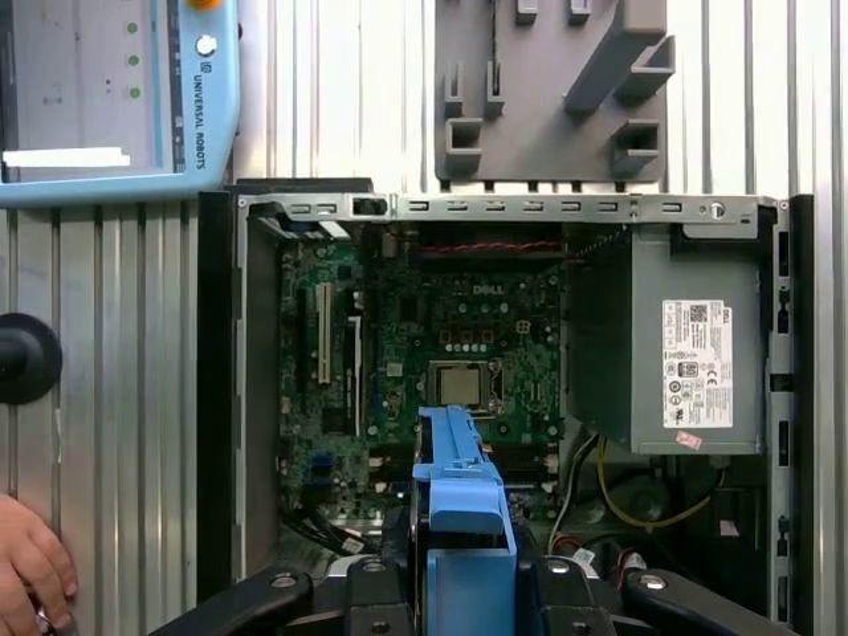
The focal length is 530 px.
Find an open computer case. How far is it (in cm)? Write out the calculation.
Pixel: (219, 399)
Edges: (201, 389), (807, 409)
Size in the image = √((807 − 201)² + (409 − 389)²) = 606 px
Real size ≈ 35.3 cm
Distance from the camera = focal length × real size / size in the image = 530 × 35.3 / 606 = 30.9 cm
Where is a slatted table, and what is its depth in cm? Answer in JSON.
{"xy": [131, 399], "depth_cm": 47.6}
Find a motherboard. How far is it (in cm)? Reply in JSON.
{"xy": [439, 333], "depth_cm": 45.5}
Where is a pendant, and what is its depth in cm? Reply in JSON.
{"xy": [107, 94], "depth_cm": 44.6}
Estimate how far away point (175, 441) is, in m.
0.48
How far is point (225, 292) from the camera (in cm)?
30.5
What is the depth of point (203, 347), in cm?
30.3
